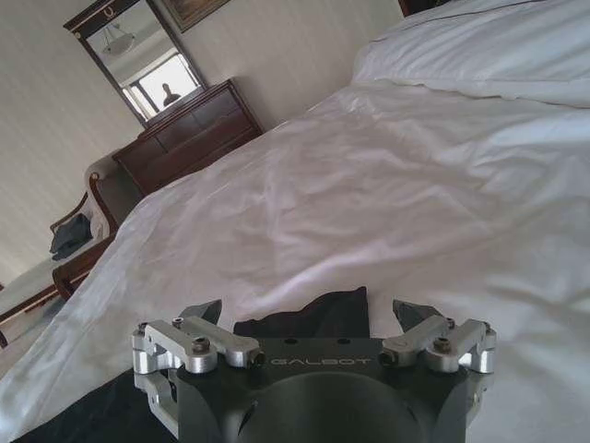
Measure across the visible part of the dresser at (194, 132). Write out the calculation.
Real span: about 113.4 cm
Edge pixels: (127, 172), (245, 103)
Apparent span = sqrt((245 - 127)^2 + (172 - 103)^2) = 137 px
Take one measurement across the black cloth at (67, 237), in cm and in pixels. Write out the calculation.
Real span: about 41.1 cm
Edge pixels: (49, 251), (89, 222)
Apparent span = sqrt((89 - 49)^2 + (251 - 222)^2) = 49 px
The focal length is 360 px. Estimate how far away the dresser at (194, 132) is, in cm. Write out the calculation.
Depth = focal length * real span / apparent span = 360 * 113.4 / 137 = 298.0 cm
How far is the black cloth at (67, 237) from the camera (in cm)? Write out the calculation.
Depth = focal length * real span / apparent span = 360 * 41.1 / 49 = 302.0 cm
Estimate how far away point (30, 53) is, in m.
2.999
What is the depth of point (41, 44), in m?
2.982
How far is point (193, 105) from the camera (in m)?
2.839
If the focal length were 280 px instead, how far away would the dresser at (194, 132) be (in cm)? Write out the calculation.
Depth = focal length * real span / apparent span = 280 * 113.4 / 137 = 231.8 cm
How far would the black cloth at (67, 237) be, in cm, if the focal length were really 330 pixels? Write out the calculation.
Depth = focal length * real span / apparent span = 330 * 41.1 / 49 = 276.8 cm
